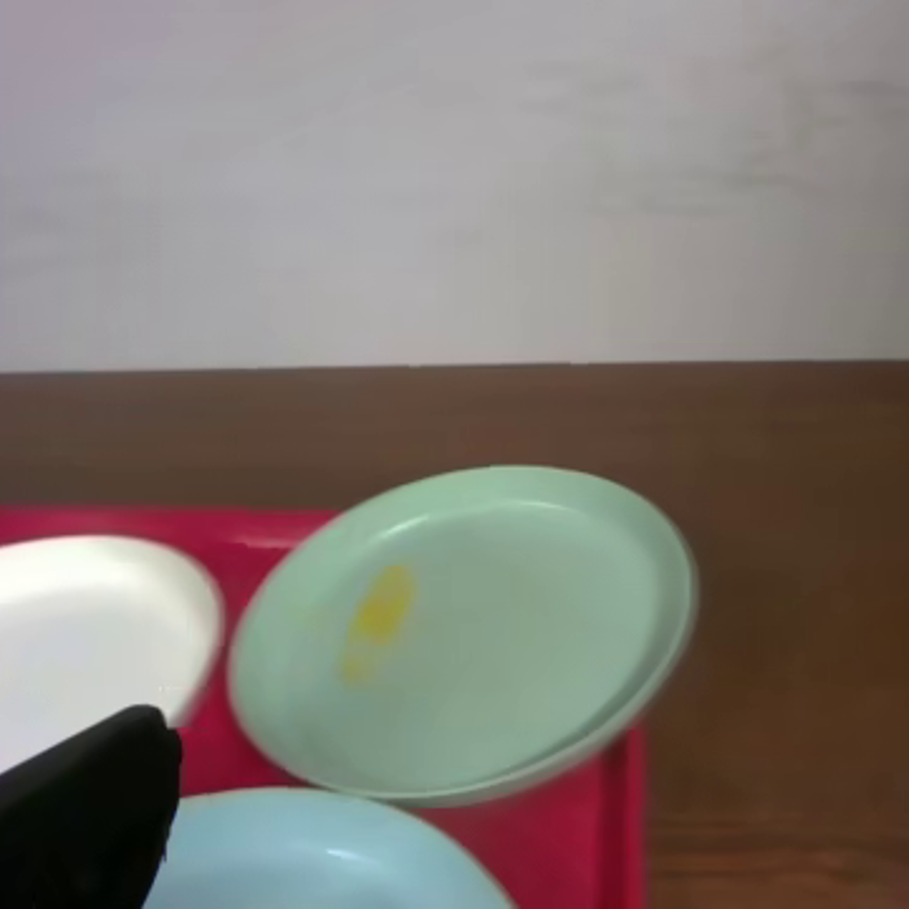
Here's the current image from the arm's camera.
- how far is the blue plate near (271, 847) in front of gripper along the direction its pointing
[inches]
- 4 inches
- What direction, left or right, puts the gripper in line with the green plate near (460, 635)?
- left
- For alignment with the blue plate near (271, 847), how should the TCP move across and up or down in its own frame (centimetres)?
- 9 centimetres left; 15 centimetres down
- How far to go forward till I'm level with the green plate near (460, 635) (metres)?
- 0.21 metres
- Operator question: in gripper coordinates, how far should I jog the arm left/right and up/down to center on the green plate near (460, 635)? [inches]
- 2 inches left; 6 inches down
